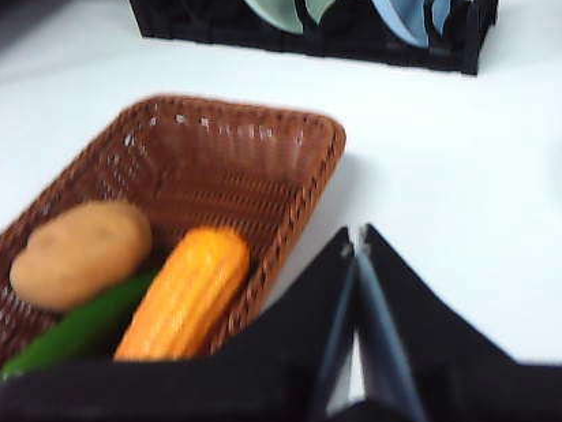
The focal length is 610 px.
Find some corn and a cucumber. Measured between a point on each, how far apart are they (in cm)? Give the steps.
Corn: at (184, 292), depth ≈ 35.7 cm
Cucumber: at (78, 332), depth ≈ 36.1 cm
Offset in the image plane ≈ 6.7 cm
Depth offset = 36.1 - 35.7 = 0.4 cm
Straight-line distance = √(offset in the image plane² + depth offset²) = √(6.7² + 0.4²) = 6.7 cm
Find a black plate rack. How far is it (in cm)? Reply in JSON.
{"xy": [330, 37], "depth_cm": 67.3}
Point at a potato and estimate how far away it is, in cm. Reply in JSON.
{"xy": [81, 253], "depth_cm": 38.7}
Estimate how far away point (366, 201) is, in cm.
50.2
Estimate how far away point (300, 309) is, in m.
0.092
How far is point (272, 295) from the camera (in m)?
0.431
